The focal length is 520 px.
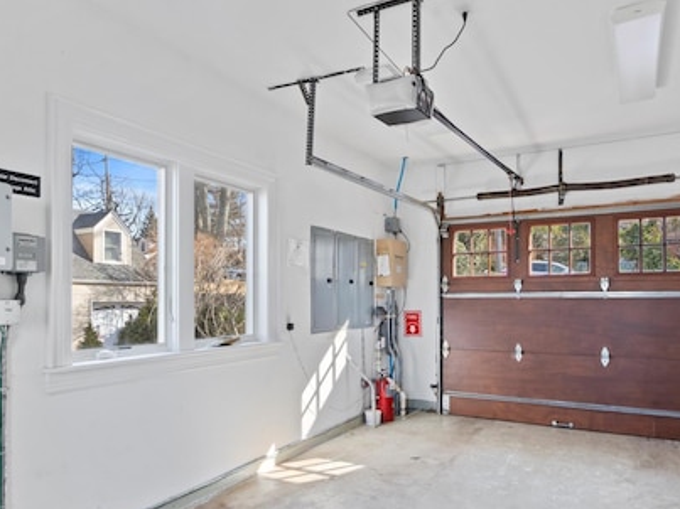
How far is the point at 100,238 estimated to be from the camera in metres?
2.88

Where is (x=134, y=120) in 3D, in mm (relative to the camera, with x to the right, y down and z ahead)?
(-1113, -721, 2951)

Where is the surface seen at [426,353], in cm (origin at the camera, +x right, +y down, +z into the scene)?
(95, 109, 556)

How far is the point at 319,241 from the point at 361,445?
178 cm

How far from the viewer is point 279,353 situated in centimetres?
392

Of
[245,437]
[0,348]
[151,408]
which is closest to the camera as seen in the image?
[0,348]

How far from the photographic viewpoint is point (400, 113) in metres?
2.59

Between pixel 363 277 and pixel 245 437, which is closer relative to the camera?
pixel 245 437

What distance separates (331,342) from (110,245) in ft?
7.26

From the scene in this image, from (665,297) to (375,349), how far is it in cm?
275

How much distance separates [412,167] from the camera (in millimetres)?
5799

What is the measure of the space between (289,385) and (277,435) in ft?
1.28

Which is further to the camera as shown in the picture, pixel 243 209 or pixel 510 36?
pixel 243 209

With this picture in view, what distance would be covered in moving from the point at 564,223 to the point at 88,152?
13.4 feet

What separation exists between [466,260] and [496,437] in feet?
6.04

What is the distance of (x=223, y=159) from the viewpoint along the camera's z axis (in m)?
3.52

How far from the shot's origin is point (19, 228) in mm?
2403

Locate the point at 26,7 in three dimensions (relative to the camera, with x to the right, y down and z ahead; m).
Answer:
(-1.39, -1.09, 2.48)

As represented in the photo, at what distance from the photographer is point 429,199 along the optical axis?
5670 millimetres

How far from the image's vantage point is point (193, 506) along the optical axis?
3046 millimetres

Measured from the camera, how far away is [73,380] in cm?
254

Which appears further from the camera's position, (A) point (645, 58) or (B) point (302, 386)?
(B) point (302, 386)

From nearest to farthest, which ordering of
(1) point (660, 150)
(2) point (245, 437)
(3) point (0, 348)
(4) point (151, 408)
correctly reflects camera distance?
1. (3) point (0, 348)
2. (4) point (151, 408)
3. (2) point (245, 437)
4. (1) point (660, 150)
